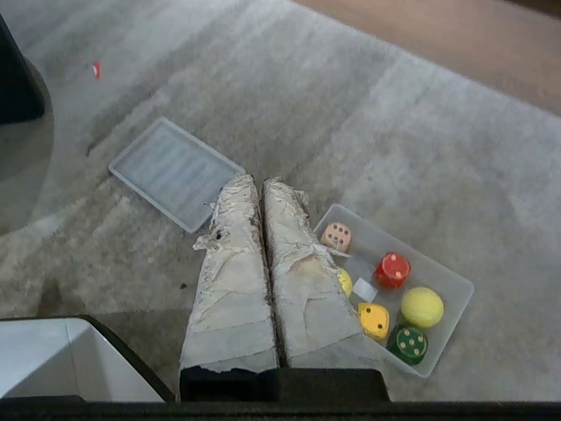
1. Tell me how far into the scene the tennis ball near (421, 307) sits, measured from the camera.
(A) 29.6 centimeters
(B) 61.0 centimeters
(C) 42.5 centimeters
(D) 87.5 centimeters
B
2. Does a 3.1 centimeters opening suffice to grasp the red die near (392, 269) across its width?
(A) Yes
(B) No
B
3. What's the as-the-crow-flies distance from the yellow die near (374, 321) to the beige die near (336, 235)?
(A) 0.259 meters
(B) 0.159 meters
B
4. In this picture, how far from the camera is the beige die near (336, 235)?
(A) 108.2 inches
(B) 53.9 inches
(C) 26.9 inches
C
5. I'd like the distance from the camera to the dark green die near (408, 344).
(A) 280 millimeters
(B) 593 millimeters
B
